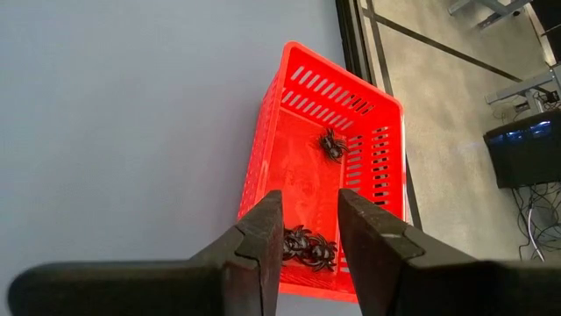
Estimate how much forward motion is left before the fingertips draw level with the red bin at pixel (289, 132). Answer in cm. Use a full sentence.
Answer: Along the tool axis, the red bin sits beyond the tool tip by 13.5 centimetres.
